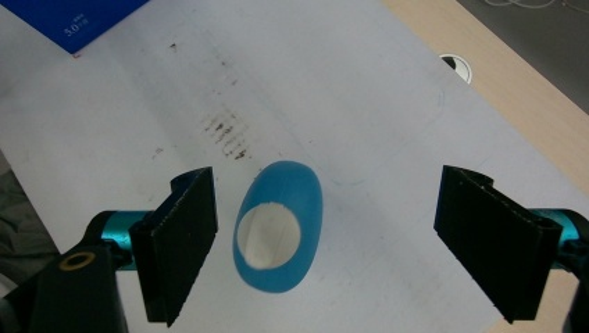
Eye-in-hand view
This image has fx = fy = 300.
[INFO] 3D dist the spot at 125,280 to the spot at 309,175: 27.7cm
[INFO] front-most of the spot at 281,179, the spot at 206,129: The spot at 281,179
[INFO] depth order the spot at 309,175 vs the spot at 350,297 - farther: The spot at 350,297
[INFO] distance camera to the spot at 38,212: 36.8cm
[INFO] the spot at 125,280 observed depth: 34.2cm
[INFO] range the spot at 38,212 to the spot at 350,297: 38.7cm
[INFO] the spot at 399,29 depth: 38.3cm
